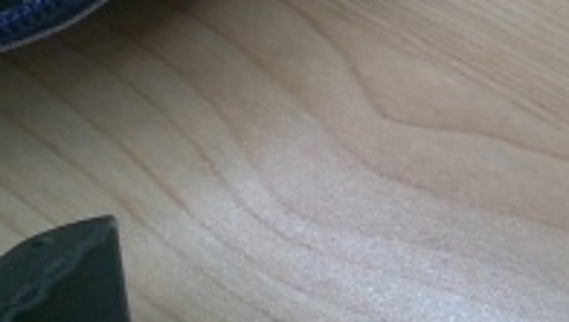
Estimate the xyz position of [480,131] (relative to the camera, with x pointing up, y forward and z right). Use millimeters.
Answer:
(5, 111, 35)

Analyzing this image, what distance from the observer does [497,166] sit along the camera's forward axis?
10.7 cm

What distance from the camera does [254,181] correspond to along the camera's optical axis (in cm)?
11.2

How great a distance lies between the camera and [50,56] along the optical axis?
0.432ft

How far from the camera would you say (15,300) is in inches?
2.61

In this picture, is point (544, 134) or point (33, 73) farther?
point (33, 73)

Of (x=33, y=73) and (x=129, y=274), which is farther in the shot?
(x=33, y=73)

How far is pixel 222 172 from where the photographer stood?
0.11 meters

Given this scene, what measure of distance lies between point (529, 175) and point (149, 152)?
6.7 cm

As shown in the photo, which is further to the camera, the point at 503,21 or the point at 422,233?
the point at 503,21

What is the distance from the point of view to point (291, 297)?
0.10 meters

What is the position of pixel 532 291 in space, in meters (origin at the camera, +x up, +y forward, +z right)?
(-0.021, 0.095, 0.039)

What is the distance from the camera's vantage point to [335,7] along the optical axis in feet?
0.43

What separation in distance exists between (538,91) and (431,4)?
29 millimetres

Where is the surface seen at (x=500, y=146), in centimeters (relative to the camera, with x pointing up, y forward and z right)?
(0.3, 10.9, 3.9)

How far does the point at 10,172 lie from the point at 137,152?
2.2 cm

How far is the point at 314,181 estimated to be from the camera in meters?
0.11

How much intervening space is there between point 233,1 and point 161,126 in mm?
32

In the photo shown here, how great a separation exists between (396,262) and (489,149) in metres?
0.03

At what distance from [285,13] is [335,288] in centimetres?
5.9

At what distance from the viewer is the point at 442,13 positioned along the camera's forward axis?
126 mm
